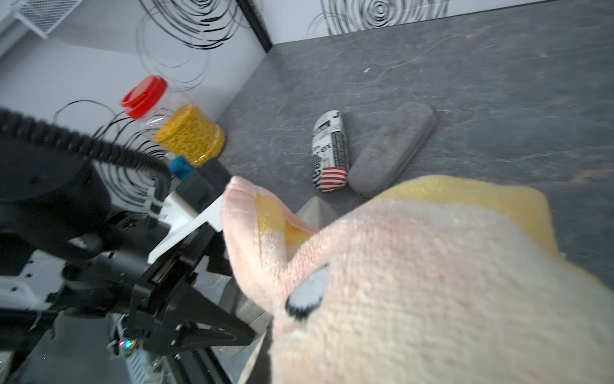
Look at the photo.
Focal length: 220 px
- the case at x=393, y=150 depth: 31.7 cm
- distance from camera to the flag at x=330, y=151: 36.7 cm
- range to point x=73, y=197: 14.6 cm
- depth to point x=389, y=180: 31.5 cm
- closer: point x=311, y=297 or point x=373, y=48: point x=311, y=297
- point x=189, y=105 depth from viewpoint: 52.7 cm
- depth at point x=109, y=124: 55.9 cm
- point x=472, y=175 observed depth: 29.1 cm
